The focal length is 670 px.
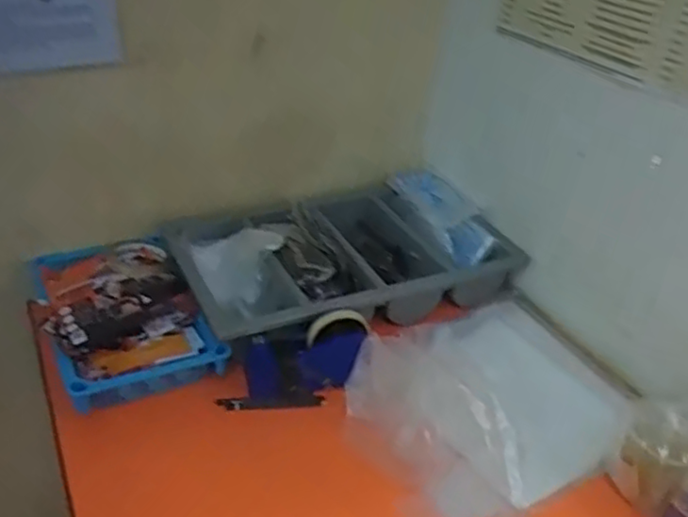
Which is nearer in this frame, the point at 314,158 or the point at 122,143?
the point at 122,143

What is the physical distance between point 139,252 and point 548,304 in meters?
0.633

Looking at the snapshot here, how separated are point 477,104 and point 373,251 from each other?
29.7cm

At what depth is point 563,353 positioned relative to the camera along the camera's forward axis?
1003 millimetres

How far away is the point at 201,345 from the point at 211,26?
460mm

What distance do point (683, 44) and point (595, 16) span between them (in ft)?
0.473

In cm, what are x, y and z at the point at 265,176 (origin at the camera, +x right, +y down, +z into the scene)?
(-13.7, -14.2, 117.1)

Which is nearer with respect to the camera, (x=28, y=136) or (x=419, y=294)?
(x=28, y=136)

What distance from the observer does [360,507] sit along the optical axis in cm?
81.9

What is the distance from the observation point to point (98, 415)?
2.612 feet

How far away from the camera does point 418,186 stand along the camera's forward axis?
1147 millimetres

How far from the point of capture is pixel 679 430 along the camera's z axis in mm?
705

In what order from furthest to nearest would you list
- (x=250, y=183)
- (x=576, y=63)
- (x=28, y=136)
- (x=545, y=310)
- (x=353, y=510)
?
(x=250, y=183), (x=545, y=310), (x=576, y=63), (x=353, y=510), (x=28, y=136)

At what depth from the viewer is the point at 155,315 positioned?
0.928 metres

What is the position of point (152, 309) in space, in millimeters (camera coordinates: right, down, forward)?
(-265, 71, 930)

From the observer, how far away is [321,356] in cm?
87.5

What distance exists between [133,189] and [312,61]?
0.366 m

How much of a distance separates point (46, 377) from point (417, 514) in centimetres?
49.5

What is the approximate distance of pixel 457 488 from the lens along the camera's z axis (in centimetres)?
74.9

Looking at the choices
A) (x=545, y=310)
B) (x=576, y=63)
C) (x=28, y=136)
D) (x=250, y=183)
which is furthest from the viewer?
(x=250, y=183)

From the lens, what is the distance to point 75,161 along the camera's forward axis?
888 millimetres

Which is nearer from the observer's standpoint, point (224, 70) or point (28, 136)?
point (28, 136)

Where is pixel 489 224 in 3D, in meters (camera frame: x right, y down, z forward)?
(0.239, -0.056, 1.101)
